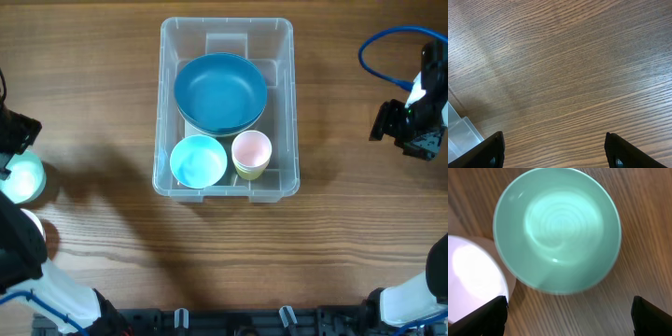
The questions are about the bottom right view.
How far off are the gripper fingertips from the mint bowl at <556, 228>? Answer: 4.7 in.
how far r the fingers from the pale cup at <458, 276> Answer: 8.5 in.
